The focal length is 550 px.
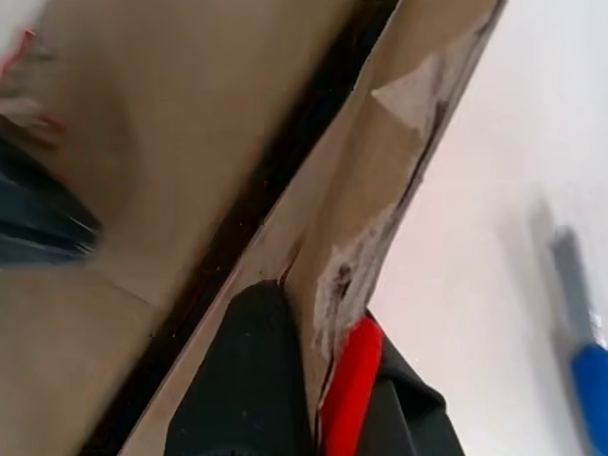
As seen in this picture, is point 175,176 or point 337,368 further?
point 175,176

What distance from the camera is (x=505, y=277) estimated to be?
0.636ft

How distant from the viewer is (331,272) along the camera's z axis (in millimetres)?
63

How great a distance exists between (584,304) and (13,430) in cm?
17.7

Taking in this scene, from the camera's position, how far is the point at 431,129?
59 mm

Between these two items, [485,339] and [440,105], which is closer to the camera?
[440,105]

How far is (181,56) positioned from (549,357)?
15.7 centimetres

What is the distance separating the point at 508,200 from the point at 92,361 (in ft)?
0.48

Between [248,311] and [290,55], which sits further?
[290,55]

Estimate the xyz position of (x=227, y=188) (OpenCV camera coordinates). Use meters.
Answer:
(-0.015, -0.008, 0.105)

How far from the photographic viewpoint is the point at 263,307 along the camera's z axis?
0.07m

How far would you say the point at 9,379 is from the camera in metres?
0.11

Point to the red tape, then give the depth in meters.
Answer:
[350, 389], 0.059 meters

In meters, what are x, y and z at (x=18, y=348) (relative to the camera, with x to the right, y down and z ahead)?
(-0.059, 0.025, 0.108)

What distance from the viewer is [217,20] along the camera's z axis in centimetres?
10.6

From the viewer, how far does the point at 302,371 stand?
6.4 cm

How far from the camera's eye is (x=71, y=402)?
10.5 cm

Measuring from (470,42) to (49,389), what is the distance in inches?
3.85
